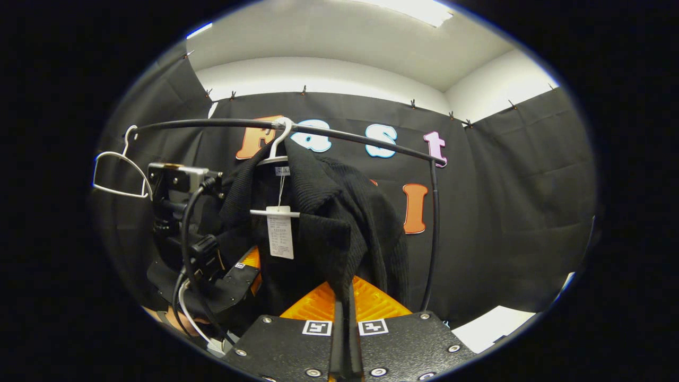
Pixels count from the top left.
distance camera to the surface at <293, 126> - 29 cm
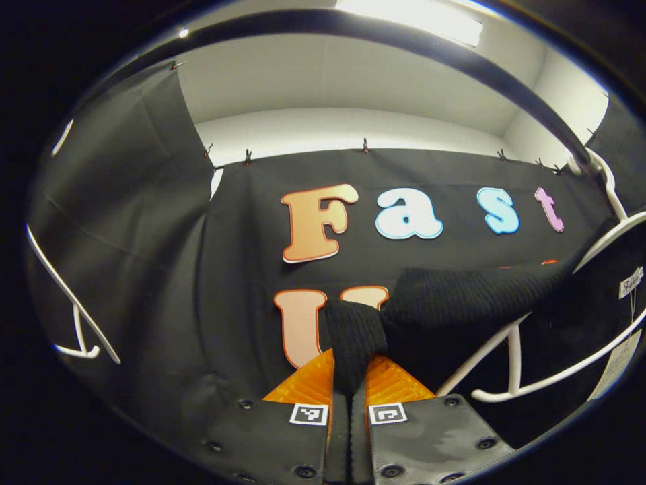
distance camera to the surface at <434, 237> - 62 cm
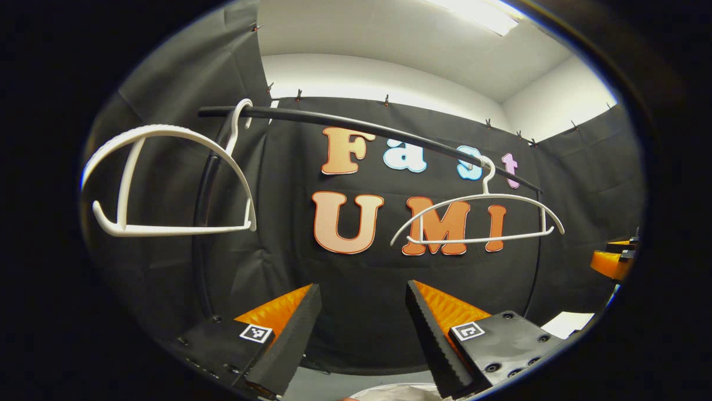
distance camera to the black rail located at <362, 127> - 26 cm
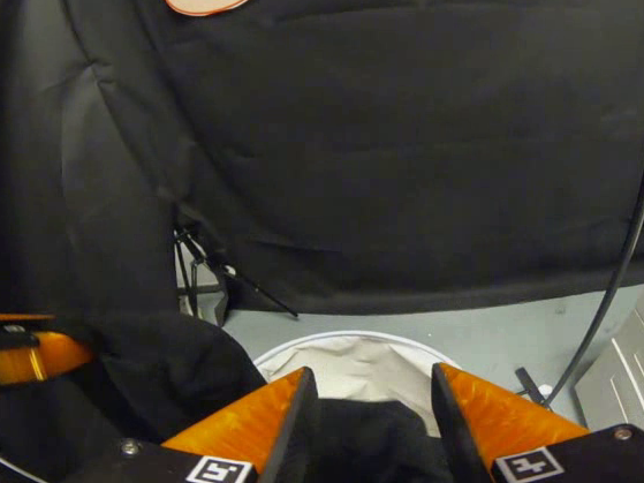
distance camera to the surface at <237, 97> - 78 cm
